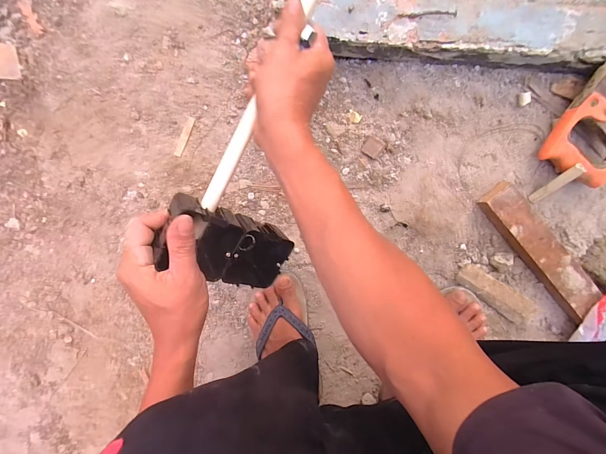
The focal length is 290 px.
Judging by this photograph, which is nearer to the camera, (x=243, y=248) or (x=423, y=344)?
(x=423, y=344)

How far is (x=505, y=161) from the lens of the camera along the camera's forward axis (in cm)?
49.0

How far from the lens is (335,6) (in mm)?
418

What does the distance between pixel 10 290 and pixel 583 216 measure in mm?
1080

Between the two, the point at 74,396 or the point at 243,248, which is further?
the point at 74,396

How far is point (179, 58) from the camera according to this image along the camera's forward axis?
0.519 metres

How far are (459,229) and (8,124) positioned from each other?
851 mm

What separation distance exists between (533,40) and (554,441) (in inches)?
19.24

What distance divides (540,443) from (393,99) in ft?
1.526

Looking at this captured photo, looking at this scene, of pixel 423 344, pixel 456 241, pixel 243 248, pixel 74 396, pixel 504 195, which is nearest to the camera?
pixel 423 344

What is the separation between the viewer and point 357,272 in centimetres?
25.4

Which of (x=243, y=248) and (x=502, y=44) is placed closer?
(x=243, y=248)

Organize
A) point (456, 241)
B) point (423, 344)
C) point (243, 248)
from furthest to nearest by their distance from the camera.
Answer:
point (456, 241) > point (243, 248) > point (423, 344)

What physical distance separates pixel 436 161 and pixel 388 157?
0.078 metres

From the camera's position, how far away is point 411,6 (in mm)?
414

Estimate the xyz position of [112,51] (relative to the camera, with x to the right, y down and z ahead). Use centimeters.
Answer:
(-34.1, -31.5, 52.3)

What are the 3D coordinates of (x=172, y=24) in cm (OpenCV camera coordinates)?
(-22.8, -35.6, 51.2)

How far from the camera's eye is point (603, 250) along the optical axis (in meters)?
0.502

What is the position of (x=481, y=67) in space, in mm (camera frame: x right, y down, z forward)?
(286, -255, 466)

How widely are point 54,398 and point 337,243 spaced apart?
0.736 m

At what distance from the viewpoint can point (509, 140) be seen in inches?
19.02

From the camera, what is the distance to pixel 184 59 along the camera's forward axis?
52.0 cm

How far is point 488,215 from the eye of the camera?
491 millimetres
